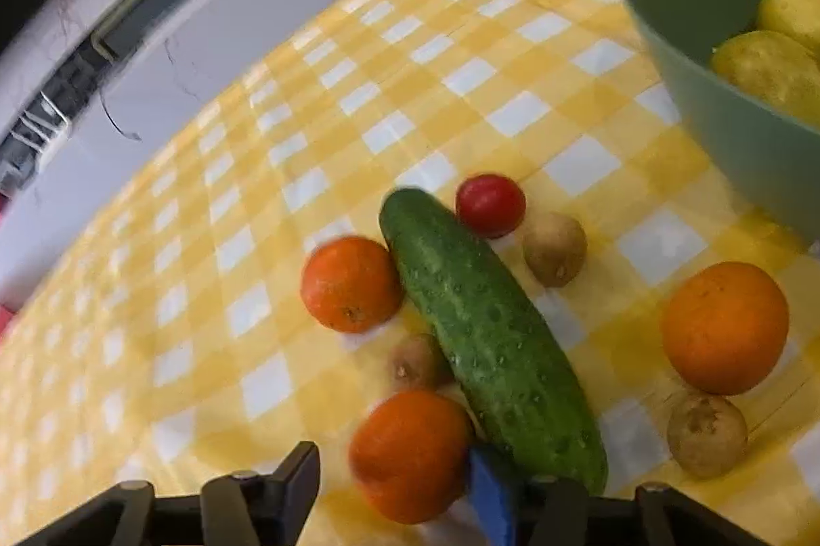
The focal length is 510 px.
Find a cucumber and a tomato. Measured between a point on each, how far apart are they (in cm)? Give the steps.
Cucumber: at (490, 339), depth ≈ 15.7 cm
Tomato: at (490, 205), depth ≈ 20.1 cm
Offset across the image ≈ 5.5 cm
Depth offset = 20.1 - 15.7 = 4.4 cm
Straight-line distance = √(offset across the image² + depth offset²) = √(5.5² + 4.4²) = 7.0 cm
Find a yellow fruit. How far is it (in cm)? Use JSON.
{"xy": [774, 75], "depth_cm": 11.9}
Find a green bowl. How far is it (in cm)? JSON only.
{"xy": [741, 135], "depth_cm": 11.4}
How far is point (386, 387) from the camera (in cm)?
20.9
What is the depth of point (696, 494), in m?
0.135
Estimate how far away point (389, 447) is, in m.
0.131
